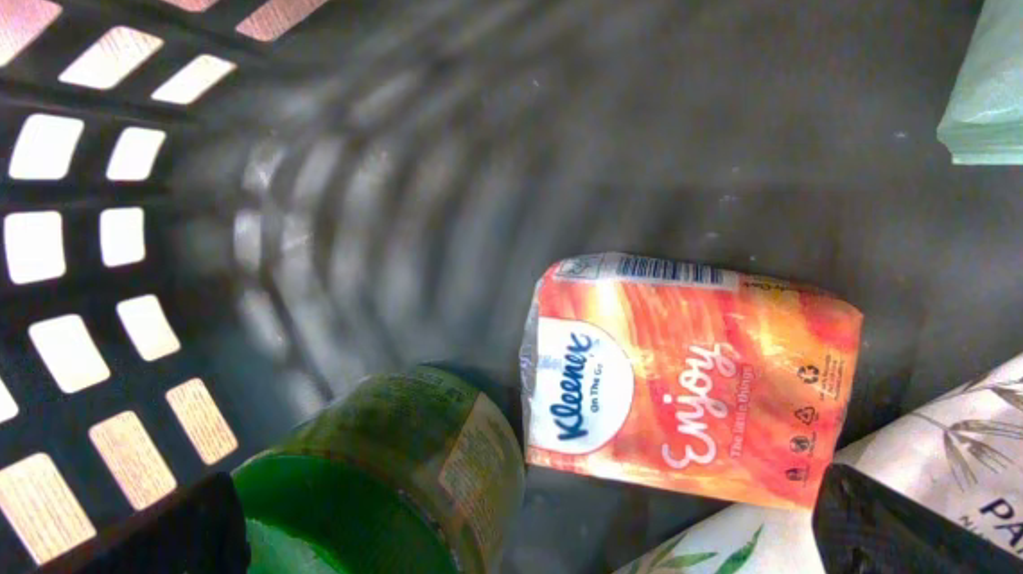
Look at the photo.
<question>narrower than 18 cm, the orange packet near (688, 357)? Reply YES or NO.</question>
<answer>YES</answer>
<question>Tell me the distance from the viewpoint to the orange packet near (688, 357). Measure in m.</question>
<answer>Maybe 0.139 m.</answer>
